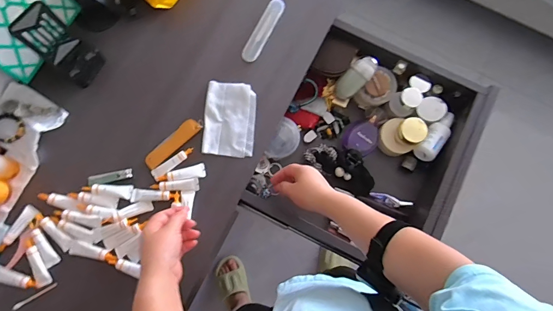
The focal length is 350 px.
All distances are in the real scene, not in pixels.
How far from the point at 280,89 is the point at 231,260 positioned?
0.83 metres

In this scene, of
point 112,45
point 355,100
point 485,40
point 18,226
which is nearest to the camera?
point 18,226

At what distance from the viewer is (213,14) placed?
2.280ft

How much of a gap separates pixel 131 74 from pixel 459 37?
5.109 feet

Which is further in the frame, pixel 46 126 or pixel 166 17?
pixel 166 17

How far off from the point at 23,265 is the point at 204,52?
48.9 cm

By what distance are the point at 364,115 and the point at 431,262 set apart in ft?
1.39

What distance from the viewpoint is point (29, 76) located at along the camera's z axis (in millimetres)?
608

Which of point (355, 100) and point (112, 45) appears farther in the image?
point (355, 100)

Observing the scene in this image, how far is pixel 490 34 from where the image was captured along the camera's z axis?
1554mm

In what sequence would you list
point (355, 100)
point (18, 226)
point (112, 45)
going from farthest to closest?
1. point (355, 100)
2. point (112, 45)
3. point (18, 226)

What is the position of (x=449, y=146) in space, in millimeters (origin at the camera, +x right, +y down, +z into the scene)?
(359, -19, 743)

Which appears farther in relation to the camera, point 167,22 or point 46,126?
point 167,22

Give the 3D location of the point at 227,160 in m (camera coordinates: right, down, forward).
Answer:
(-0.088, 0.009, 0.636)

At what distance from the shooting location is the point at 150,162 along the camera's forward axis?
62.0 cm

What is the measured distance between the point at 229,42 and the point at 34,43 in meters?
0.32

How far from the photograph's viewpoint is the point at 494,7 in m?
1.44

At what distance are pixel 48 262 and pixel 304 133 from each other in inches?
20.84

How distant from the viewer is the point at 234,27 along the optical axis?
69.0 cm

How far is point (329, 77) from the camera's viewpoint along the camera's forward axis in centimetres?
74.4

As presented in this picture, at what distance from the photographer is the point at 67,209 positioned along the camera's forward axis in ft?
1.96

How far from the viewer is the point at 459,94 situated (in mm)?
738

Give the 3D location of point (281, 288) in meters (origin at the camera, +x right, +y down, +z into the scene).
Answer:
(0.008, 0.225, 0.598)
